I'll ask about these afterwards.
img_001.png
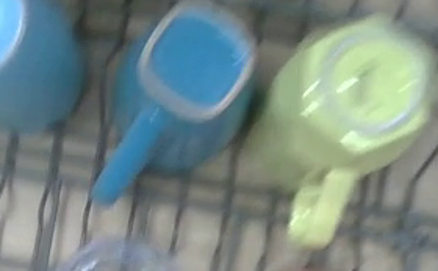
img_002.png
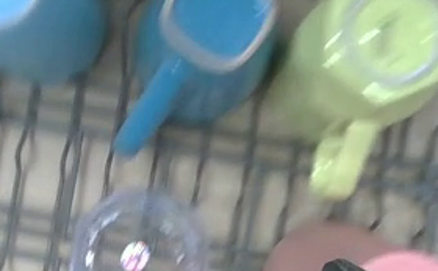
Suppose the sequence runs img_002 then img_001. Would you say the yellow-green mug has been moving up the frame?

no

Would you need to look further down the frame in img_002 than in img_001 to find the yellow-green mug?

no

